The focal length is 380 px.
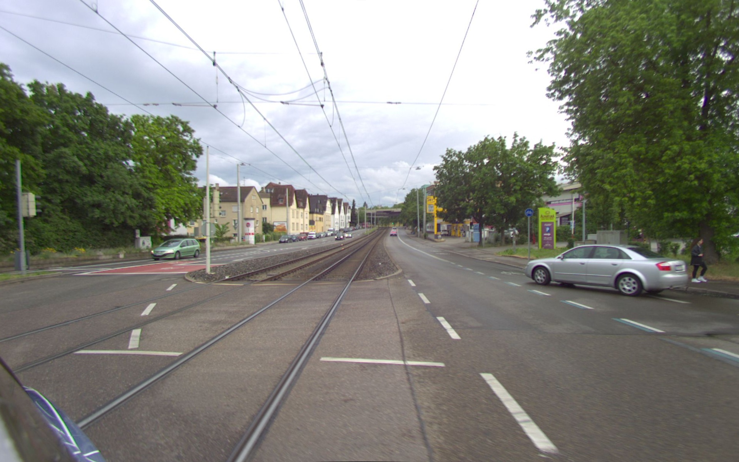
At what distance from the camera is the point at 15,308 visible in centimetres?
761

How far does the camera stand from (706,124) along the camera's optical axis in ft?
48.4

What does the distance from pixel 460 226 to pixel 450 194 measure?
33277mm

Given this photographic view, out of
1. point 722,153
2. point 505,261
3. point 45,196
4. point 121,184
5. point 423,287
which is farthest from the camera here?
point 121,184

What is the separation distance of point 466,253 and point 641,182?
20006 mm

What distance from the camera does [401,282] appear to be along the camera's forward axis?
38.9 ft

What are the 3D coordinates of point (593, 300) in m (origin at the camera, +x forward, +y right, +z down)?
(8.98, 5.37, 1.61)

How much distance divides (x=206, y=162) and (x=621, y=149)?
53.5ft

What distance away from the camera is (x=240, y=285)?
1122 centimetres

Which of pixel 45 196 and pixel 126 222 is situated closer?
pixel 45 196

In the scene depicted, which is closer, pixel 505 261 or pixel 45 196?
pixel 505 261

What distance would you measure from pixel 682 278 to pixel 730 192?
6.76 meters

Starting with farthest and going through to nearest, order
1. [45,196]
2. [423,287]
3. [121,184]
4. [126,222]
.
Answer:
[126,222] > [121,184] > [45,196] > [423,287]

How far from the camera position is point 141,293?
9.72 meters

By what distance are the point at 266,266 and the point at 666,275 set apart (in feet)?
52.3

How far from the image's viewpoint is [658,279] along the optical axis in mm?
10102

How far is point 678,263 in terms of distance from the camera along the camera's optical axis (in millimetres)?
9820

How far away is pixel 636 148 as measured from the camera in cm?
1396

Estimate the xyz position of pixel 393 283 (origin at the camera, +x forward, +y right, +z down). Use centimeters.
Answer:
(1137, 87, 155)

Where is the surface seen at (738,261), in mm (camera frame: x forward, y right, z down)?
(14492, 14142, 1167)

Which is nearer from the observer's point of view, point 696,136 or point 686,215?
point 686,215

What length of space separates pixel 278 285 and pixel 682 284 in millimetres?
10678

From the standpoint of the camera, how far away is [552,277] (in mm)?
12311
